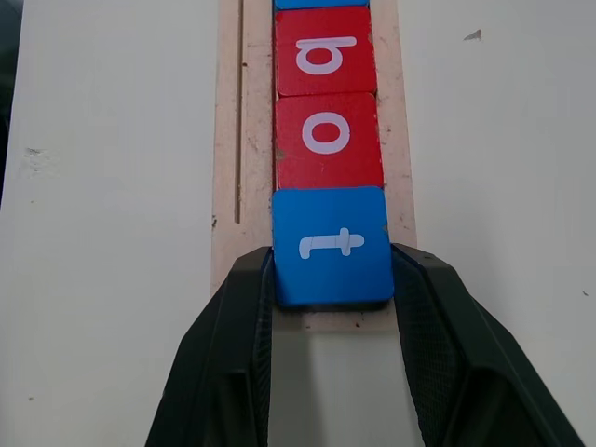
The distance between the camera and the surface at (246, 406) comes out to 6.3 centimeters.
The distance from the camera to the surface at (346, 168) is 10.9 centimeters.
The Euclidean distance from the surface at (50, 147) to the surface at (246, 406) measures 12.7 centimeters.
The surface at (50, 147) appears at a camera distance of 13.8 centimeters.
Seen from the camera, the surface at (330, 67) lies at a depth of 11.6 centimeters.
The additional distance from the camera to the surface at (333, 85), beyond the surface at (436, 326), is 4.7 centimeters.
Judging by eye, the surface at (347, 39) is 11.8 centimeters from the camera.
